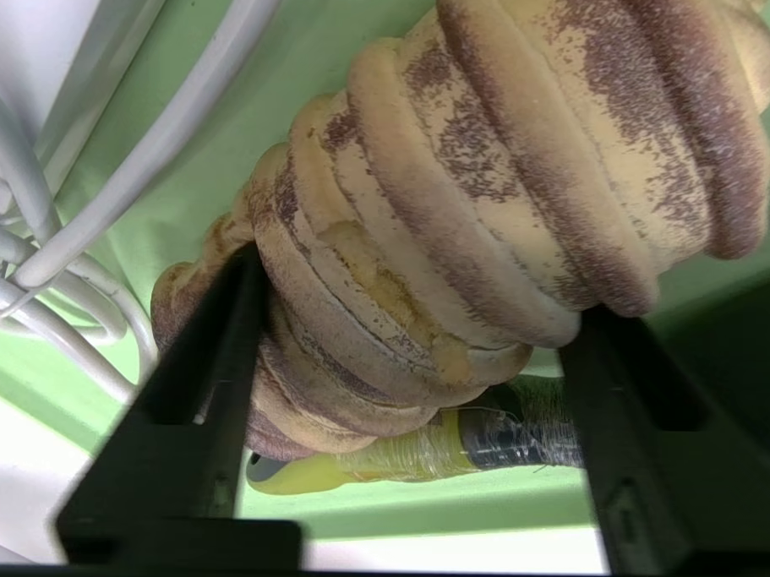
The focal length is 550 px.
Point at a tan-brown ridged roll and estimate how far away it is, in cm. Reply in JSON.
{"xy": [485, 158], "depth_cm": 7.8}
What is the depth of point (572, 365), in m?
0.10
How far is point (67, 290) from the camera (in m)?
0.15
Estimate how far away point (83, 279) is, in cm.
15.5
